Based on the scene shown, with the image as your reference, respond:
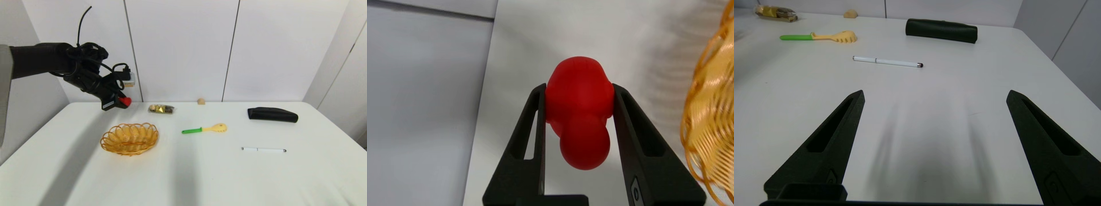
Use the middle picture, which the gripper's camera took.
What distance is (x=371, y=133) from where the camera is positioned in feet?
0.699

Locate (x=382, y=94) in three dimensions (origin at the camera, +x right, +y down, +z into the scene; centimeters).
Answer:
(-15.4, -0.8, 20.7)

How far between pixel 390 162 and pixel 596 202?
236 millimetres

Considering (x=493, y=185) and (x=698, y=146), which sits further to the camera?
(x=698, y=146)

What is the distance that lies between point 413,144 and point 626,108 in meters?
0.253

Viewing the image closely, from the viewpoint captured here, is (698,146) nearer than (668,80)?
Yes

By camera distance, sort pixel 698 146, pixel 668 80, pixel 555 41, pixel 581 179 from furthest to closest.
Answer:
pixel 581 179 → pixel 555 41 → pixel 668 80 → pixel 698 146

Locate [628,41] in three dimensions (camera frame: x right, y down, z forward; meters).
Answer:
(0.074, -0.059, 0.199)

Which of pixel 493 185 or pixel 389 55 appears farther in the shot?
pixel 389 55

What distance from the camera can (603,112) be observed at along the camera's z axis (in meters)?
0.103

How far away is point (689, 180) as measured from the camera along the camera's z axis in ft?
0.201

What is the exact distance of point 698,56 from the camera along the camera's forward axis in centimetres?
17.3

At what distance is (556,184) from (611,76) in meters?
0.159

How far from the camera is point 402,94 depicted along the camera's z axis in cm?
22.2

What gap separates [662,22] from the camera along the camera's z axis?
18.2cm

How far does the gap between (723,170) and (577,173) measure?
0.485 ft

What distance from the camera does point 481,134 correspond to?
32.7cm

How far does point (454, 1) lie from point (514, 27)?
67mm

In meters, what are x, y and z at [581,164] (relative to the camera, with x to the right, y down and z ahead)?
(0.015, 0.029, 0.100)

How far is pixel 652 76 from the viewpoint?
195mm

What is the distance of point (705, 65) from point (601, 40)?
0.324ft

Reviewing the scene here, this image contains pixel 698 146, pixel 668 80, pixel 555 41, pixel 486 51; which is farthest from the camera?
pixel 486 51

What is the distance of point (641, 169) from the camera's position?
6.7 cm
